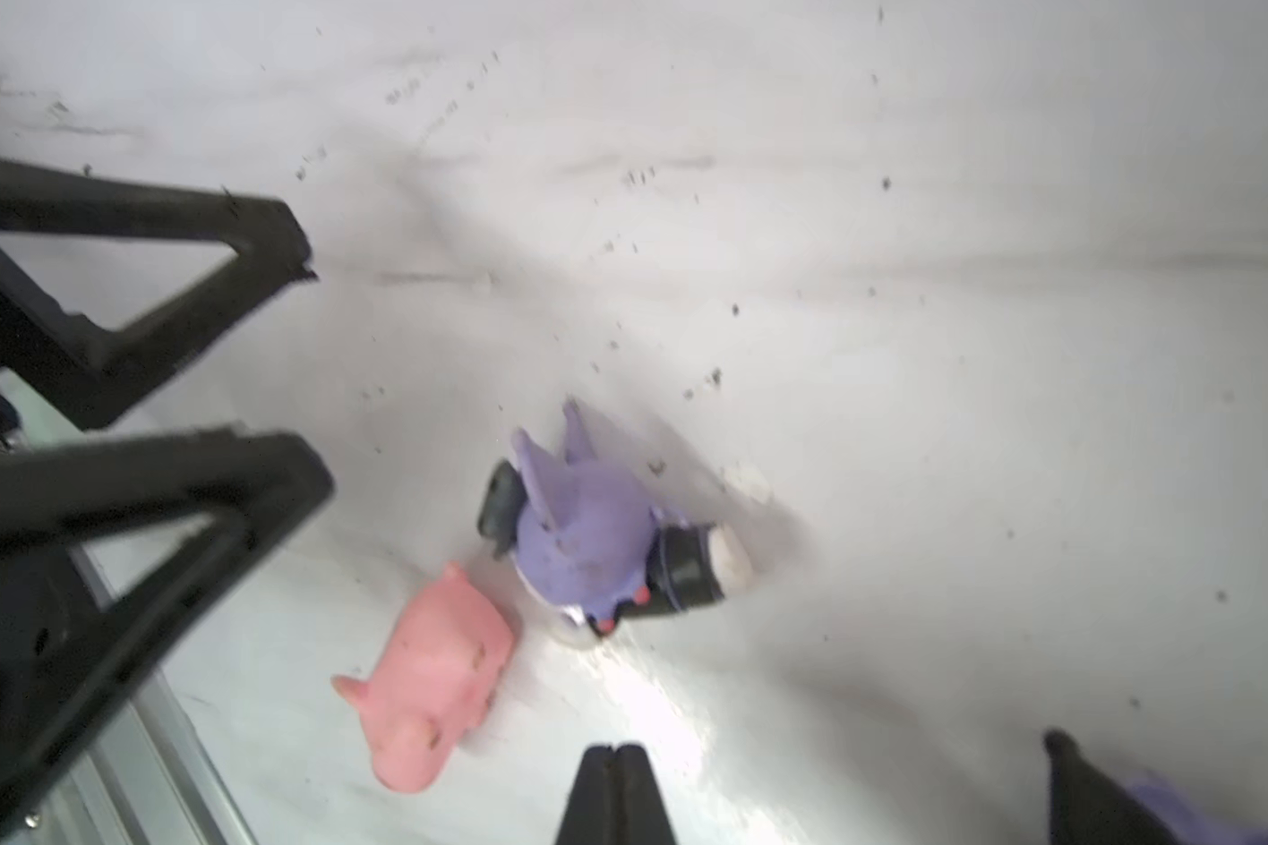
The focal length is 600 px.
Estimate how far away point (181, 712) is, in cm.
21.0
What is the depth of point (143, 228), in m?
0.13
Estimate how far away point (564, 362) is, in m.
0.17
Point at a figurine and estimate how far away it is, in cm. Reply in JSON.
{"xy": [610, 558], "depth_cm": 12.3}
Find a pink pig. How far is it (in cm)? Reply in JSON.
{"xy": [425, 695], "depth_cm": 14.0}
